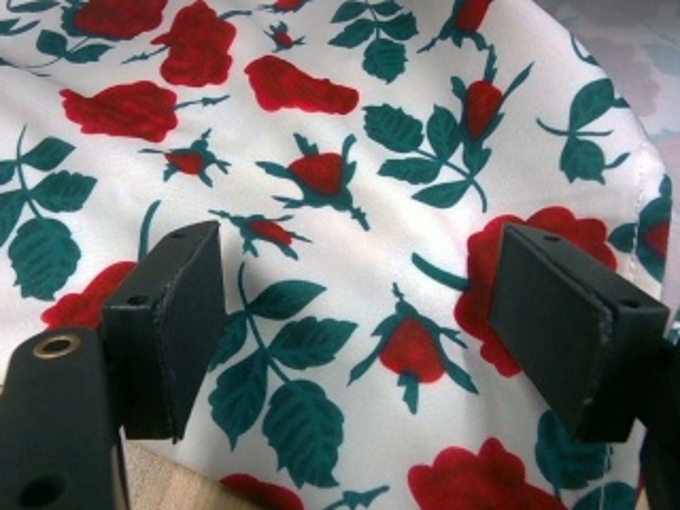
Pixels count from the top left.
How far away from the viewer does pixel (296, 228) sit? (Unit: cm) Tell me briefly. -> Relative to the camera, pixel (296, 228) sits at a depth of 13.7 cm.
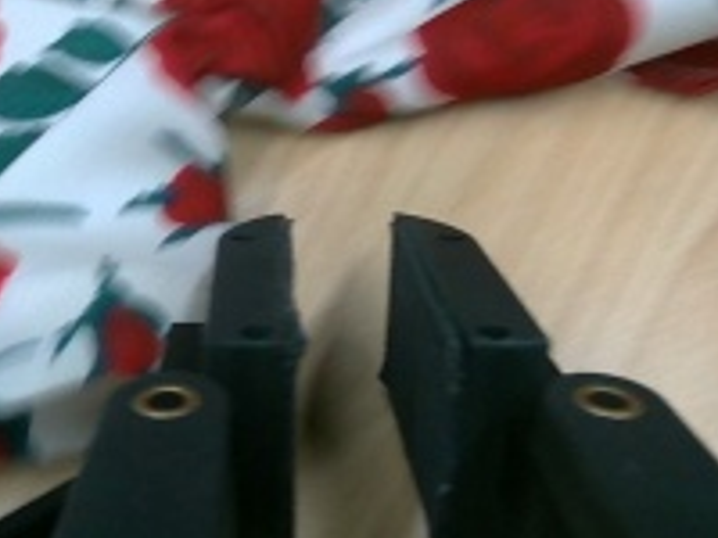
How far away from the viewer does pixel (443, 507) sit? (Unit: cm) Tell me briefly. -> Relative to the camera, pixel (443, 507) sits at a depth of 8.2 cm.
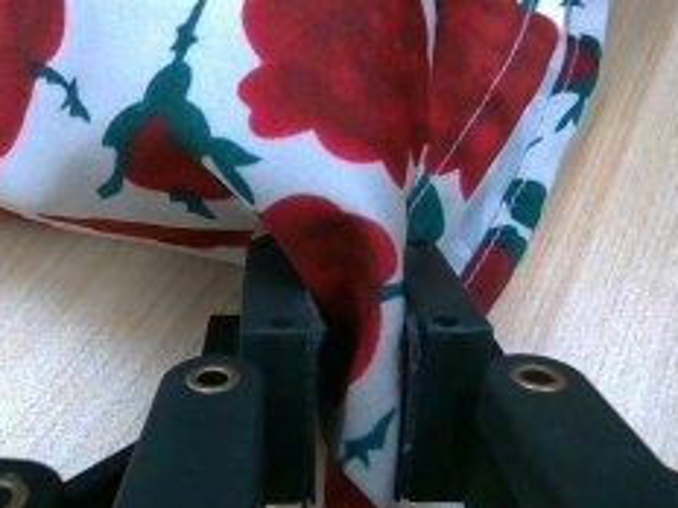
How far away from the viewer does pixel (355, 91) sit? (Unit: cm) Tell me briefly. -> Relative to the camera, pixel (355, 91) sits at a depth of 8.5 cm.
